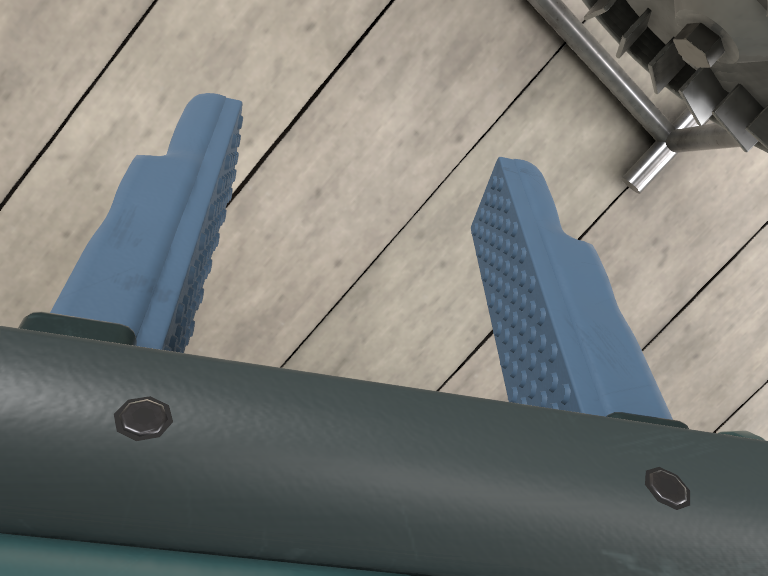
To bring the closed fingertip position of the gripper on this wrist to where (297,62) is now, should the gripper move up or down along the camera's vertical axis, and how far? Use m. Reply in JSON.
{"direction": "up", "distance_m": 0.217}

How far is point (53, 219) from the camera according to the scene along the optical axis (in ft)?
2.454

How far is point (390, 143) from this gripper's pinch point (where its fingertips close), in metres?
0.638

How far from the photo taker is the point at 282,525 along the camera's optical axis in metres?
0.054

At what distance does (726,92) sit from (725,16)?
0.109 m

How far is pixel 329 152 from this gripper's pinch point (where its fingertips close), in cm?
63.2

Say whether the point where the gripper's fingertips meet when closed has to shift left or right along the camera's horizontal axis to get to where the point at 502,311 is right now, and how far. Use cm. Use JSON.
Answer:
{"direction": "right", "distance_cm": 2.7}

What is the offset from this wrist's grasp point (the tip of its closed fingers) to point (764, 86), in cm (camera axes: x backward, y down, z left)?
(-19.9, -7.7, -20.1)

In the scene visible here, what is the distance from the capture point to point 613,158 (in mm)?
816

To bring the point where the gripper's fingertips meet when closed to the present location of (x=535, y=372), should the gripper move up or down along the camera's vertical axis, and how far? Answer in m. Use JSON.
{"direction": "down", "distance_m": 0.040}

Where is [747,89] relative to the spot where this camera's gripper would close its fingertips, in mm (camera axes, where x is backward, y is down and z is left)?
(-218, -81, -202)

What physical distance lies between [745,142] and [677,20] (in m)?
0.094

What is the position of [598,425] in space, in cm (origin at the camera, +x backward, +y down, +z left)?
(-7.2, 1.5, -2.3)

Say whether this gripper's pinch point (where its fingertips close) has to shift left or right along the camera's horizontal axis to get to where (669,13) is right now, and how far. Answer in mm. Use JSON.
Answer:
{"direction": "right", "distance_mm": 155}

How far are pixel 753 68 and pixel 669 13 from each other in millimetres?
52

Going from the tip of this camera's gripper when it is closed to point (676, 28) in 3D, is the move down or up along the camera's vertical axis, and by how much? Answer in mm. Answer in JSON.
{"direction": "up", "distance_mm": 114}

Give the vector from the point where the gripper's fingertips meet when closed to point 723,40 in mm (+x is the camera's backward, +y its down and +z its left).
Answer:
(-160, -87, -160)

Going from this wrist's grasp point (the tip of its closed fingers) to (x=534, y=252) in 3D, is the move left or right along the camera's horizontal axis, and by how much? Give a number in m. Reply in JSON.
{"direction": "right", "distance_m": 0.031}

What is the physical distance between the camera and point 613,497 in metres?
0.065

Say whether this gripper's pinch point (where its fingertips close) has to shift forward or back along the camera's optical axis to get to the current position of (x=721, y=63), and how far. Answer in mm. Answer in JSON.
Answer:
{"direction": "forward", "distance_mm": 213}
